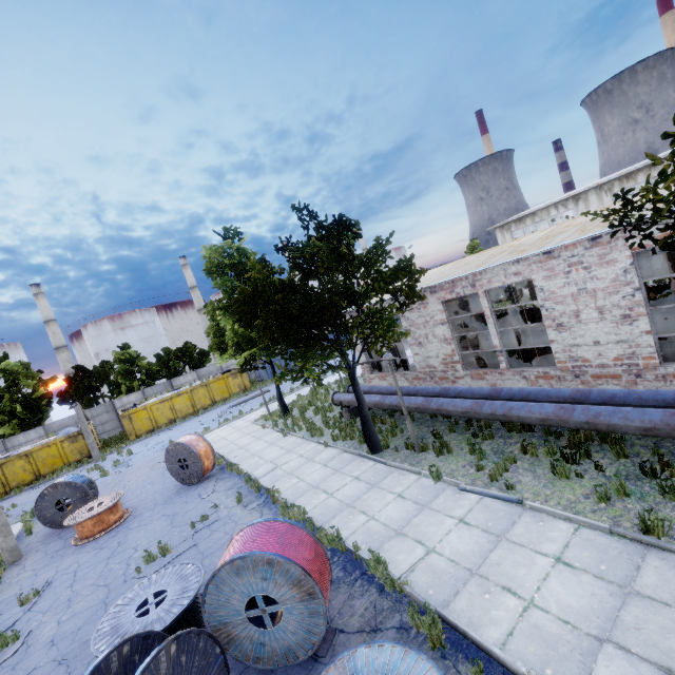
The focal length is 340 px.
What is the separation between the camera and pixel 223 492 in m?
13.2

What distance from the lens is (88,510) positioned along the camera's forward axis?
44.4ft

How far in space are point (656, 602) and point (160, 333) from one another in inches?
2945

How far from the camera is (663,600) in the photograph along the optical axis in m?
4.75

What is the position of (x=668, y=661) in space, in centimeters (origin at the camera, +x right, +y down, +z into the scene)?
(399, 392, 407)

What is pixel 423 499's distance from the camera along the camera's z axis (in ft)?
28.5

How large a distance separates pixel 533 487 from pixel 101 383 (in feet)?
148

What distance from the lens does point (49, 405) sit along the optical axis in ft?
114

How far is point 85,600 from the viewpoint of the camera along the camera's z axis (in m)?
9.22

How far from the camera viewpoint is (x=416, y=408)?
12281mm

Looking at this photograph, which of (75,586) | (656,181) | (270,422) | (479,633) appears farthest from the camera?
(270,422)

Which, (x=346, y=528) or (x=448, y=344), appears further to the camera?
(x=448, y=344)

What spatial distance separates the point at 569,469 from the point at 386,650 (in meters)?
6.07

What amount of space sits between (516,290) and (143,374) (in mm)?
41829

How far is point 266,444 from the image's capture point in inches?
671

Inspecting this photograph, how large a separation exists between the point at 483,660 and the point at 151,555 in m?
9.32

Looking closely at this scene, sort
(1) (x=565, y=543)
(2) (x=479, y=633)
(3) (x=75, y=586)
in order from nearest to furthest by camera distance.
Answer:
(2) (x=479, y=633), (1) (x=565, y=543), (3) (x=75, y=586)

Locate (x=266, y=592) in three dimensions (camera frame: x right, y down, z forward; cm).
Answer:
(-115, 413, 547)

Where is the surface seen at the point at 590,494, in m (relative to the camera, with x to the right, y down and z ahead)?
(5.28, 3.28, 7.06)

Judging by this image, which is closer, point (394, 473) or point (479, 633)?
point (479, 633)

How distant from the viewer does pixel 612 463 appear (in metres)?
7.72

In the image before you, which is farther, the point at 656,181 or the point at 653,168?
the point at 653,168

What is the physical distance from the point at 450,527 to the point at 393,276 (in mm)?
8276
